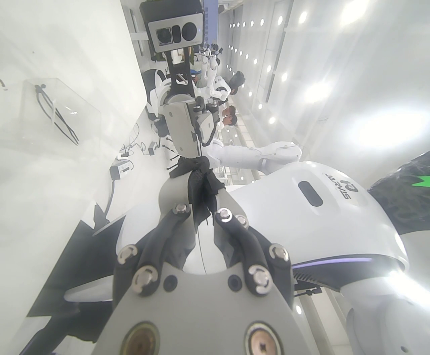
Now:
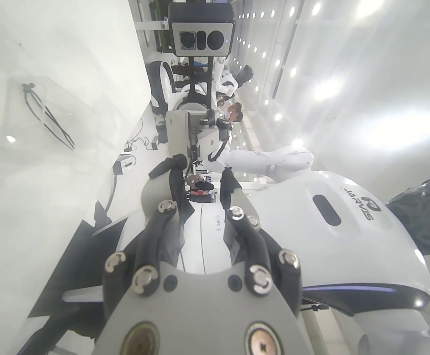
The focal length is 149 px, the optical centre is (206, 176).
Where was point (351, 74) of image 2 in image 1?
[339, 77]
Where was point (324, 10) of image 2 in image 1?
[311, 18]
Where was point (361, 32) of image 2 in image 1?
[346, 38]
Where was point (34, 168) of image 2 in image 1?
[44, 159]
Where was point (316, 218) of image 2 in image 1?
[302, 201]
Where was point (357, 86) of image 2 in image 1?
[346, 88]
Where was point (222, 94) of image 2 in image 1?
[216, 99]
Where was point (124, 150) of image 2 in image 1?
[121, 155]
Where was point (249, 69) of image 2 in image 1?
[241, 74]
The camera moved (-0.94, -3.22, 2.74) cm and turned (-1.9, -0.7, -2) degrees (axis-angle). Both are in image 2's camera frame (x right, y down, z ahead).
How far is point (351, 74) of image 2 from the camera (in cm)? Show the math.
In image 1: (339, 77)
Lens distortion: small
Without the rotation = (339, 77) rotated by (1.9, 0.7, 2) degrees = (349, 73)
Parallax in x = 349 − 351 = -2 px, too small to triangulate
Depth ≈ 321.9 cm
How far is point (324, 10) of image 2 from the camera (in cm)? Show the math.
In image 1: (311, 18)
Lens distortion: small
Without the rotation = (311, 18) rotated by (1.9, 0.7, 2) degrees = (324, 10)
Parallax in x = 324 − 324 = 0 px, too small to triangulate
Depth ≈ 352.0 cm
